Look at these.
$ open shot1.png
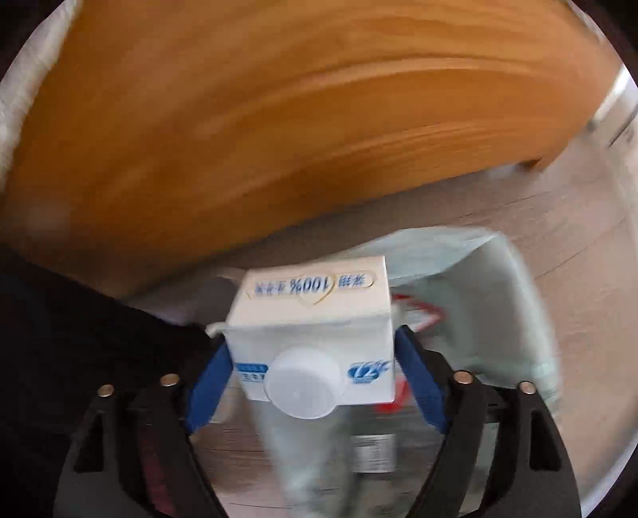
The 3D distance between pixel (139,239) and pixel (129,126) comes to 14 cm.
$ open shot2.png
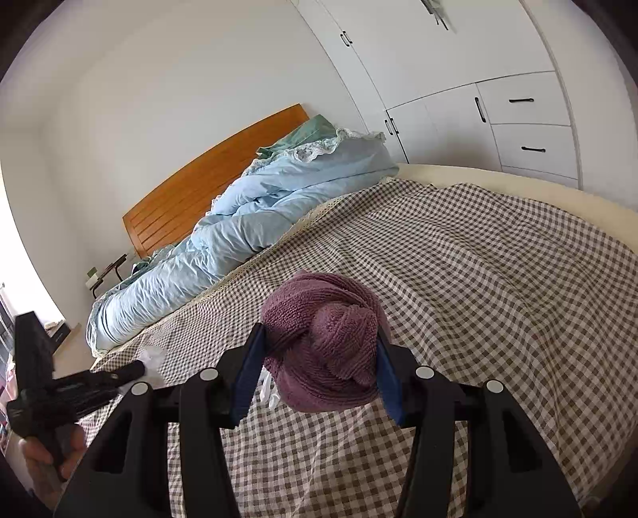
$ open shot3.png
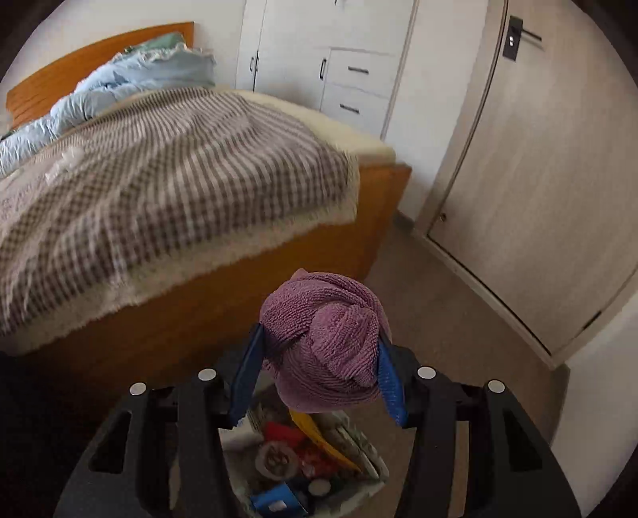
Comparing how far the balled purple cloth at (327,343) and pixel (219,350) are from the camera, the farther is pixel (219,350).
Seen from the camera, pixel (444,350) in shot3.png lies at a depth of 64 cm.
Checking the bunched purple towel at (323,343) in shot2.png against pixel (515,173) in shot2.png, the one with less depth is the bunched purple towel at (323,343) in shot2.png.
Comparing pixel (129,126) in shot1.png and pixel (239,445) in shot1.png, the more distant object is pixel (239,445) in shot1.png.
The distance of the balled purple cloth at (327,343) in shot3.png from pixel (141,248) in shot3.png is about 21 cm.
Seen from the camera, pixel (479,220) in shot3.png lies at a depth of 75 cm.
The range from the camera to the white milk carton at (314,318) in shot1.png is 9 cm.
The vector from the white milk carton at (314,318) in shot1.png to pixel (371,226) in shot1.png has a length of 28 cm.
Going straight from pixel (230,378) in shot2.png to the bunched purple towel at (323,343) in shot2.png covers 4 cm.
